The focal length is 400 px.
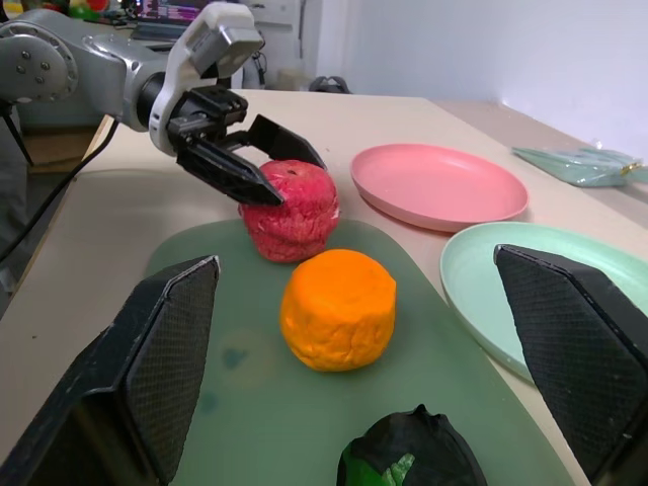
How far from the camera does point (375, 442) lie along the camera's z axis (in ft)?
0.504

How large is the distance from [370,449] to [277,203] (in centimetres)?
17.1

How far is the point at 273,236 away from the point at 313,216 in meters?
0.033

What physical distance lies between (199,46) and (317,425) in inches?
9.49

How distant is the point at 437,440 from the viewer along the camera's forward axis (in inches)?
5.94

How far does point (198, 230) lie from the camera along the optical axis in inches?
13.57

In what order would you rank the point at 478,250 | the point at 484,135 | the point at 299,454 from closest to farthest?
1. the point at 299,454
2. the point at 478,250
3. the point at 484,135

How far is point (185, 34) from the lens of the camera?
26.1cm

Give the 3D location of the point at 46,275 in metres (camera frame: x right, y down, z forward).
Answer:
(-0.198, 0.025, 0.287)

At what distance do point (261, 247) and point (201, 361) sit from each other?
0.222 metres

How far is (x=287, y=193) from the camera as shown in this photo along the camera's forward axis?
0.281 metres

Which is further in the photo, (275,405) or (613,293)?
(275,405)

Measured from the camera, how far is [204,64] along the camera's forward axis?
26.5 centimetres

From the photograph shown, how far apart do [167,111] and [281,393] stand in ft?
0.671

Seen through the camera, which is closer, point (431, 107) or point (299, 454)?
point (299, 454)

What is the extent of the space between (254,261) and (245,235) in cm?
3.8

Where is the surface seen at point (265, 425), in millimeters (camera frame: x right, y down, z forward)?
(-27, 95, 205)

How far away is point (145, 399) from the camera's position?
0.061 metres

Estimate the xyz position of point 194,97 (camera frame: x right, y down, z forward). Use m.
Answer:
(-0.089, -0.104, 0.287)

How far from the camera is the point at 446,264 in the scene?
32.5cm

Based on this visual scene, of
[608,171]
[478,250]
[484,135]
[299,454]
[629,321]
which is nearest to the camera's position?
[629,321]

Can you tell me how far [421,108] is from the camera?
783 millimetres

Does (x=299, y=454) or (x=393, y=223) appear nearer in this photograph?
(x=299, y=454)
